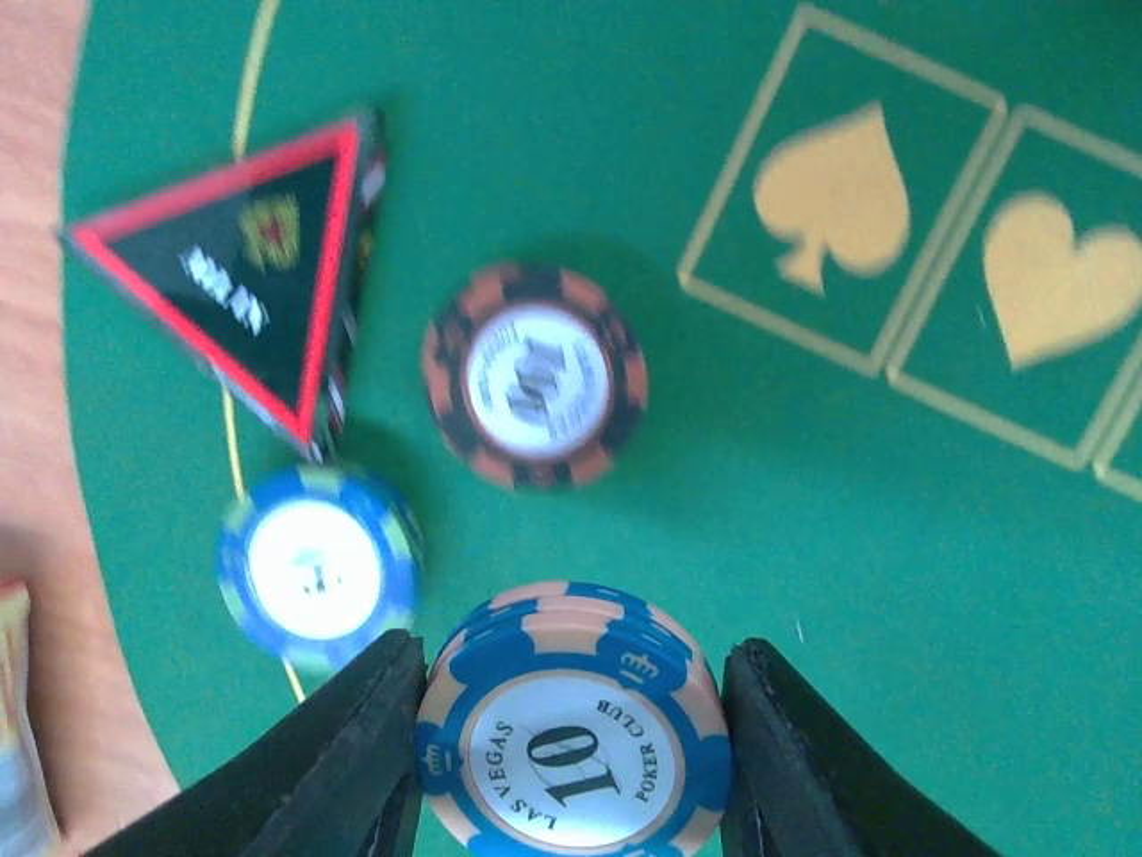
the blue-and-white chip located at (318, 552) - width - 40 mm
